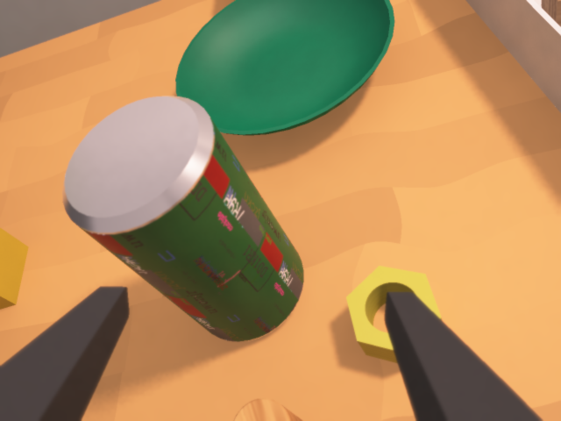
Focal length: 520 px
> Distance from the bowl at x=282, y=60 to point x=31, y=171? Round it. Tell me briefly.
Just about 22 centimetres.
> Pick the farther one: the bowl at x=282, y=60 or point x=404, y=113. Answer in a sentence.
The farther one is the bowl at x=282, y=60.
> Is the distance from the camera to the can at x=185, y=217 smaller than the distance from the camera to the nut at x=375, y=299?
Yep.
